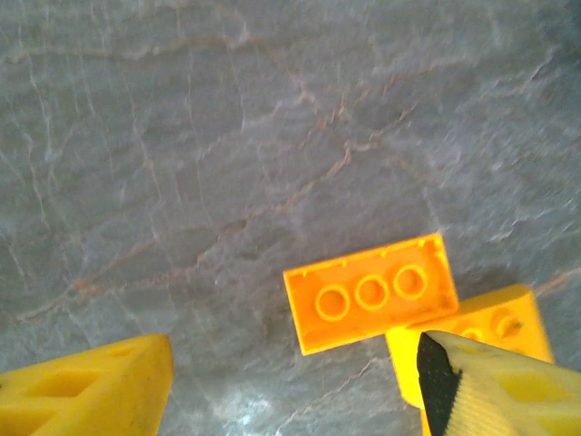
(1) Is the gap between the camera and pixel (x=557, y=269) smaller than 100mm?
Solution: no
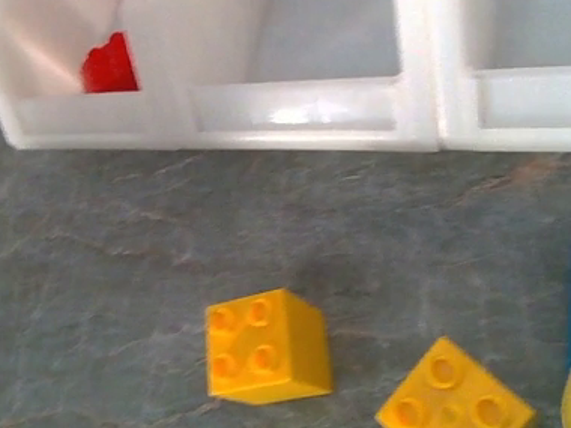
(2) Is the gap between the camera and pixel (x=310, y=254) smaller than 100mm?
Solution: no
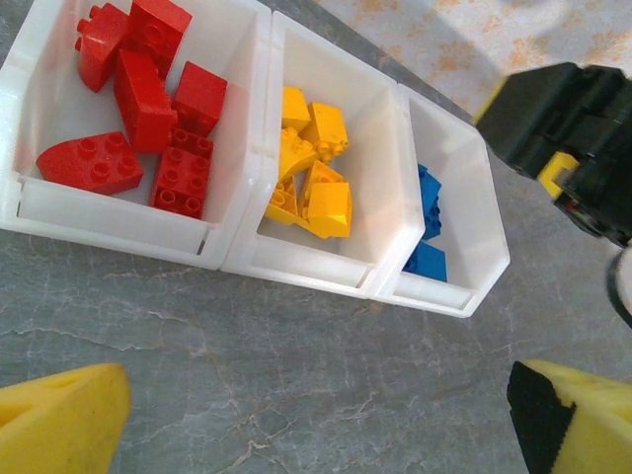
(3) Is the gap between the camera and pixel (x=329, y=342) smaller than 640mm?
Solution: yes
